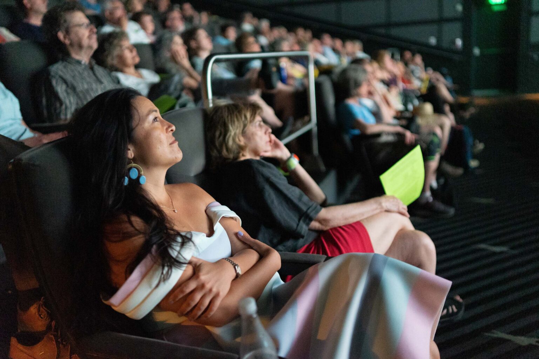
Question: Give the depth of the brown leather boot at (x=33, y=318) relative to the camera. Reply in plain English.
Answer: As far as I can tell, the brown leather boot at (x=33, y=318) is 1.93 m from the camera.

Question: Give the depth of the woman with gray hair at (x=386, y=138) relative to the camera. Reply in plain English.
Answer: As far as I can tell, the woman with gray hair at (x=386, y=138) is 4.12 m from the camera.

Question: Give the depth of the metal handrail relative to the camera. Reply in plain English.
Answer: As far as I can tell, the metal handrail is 3.28 m from the camera.

